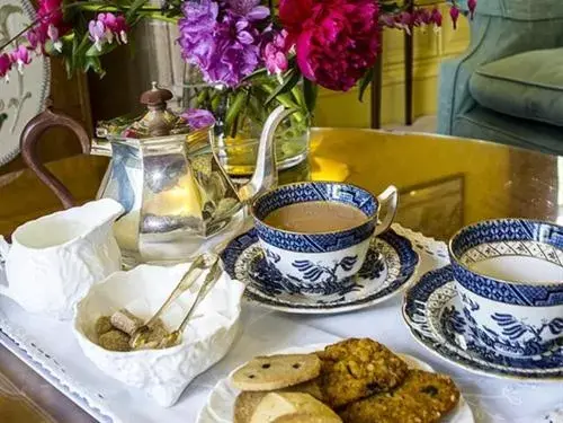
Input: how wide the blue and white teacup near (321, 247) is (cm)? Roughly is fine.
Output: Around 11 cm across.
Input: Could you tell me how long the blue and white saucer near (350, 297) is in the real world (cm)? Roughly is fine.
Output: It comes to about 14 cm.
Input: What's the minimum gripper opening that fits around the white sugar bowl near (143, 305) (cm)? Roughly is fine.
Output: roughly 12 cm
